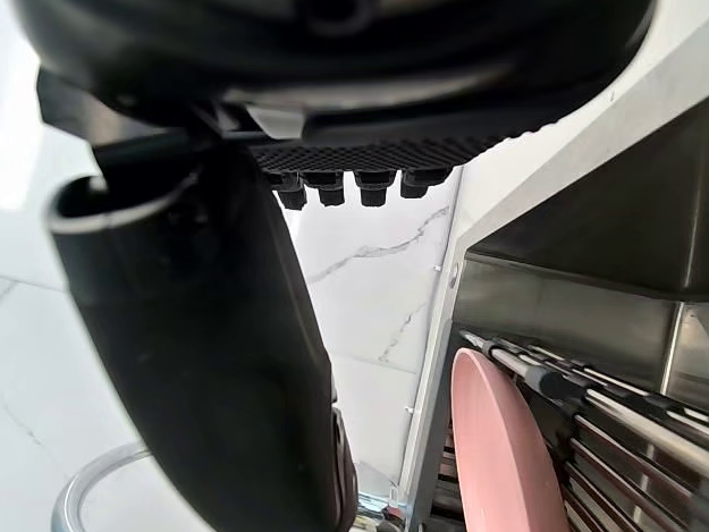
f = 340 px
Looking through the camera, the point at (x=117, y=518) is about 48.2 cm away.
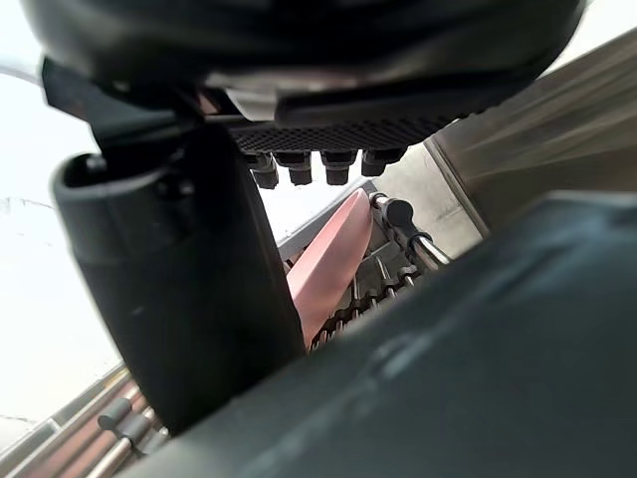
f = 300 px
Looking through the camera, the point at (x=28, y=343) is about 57.6 cm away.
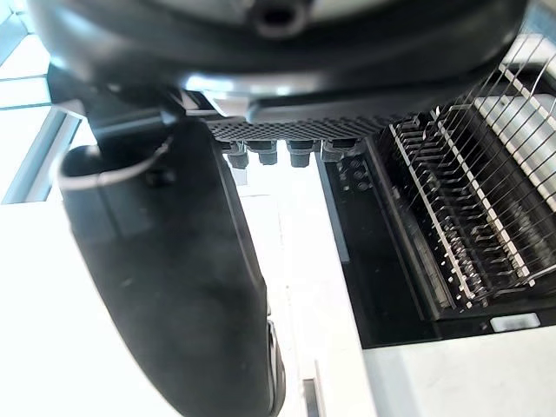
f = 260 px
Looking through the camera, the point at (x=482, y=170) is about 49.5 cm away.
